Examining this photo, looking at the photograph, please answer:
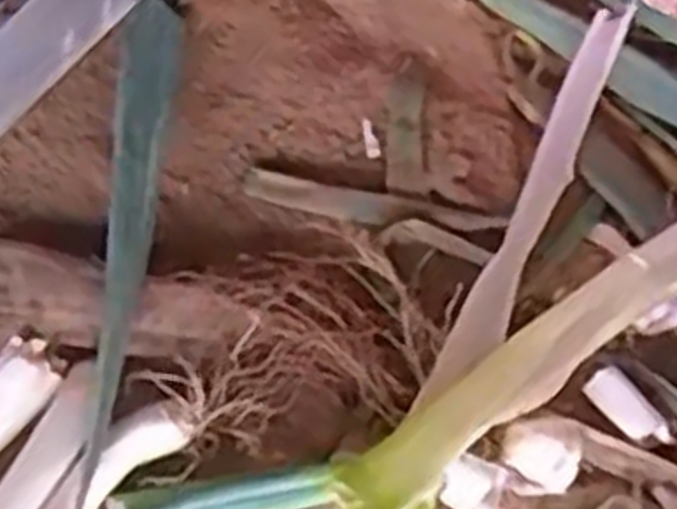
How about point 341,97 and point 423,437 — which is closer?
point 423,437

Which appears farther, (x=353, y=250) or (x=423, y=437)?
(x=353, y=250)

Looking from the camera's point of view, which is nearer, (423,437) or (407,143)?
(423,437)

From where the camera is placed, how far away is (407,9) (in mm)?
657

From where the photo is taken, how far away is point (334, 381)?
56.8cm

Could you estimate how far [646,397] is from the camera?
58.1cm

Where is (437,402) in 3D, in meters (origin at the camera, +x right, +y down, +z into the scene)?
(0.045, 0.069, 0.541)

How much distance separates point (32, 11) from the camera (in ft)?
1.118

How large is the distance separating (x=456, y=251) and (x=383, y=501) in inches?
5.70

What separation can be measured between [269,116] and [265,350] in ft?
0.457

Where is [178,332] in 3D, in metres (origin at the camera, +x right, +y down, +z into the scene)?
(-0.080, 0.039, 0.569)

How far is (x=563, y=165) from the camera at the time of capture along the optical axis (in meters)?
0.609

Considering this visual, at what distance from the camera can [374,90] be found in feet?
2.090

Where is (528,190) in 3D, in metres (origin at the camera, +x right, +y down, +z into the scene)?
(0.097, -0.033, 0.599)

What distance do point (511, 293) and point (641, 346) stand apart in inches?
2.76

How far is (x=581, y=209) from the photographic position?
607mm

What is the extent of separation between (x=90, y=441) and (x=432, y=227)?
0.206m

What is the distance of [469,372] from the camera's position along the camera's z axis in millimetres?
551

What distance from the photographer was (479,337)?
561 millimetres

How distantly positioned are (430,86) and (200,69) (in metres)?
0.128

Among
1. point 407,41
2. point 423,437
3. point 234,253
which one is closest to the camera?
point 423,437

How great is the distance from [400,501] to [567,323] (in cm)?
12.0

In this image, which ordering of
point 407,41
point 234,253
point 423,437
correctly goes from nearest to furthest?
point 423,437
point 234,253
point 407,41
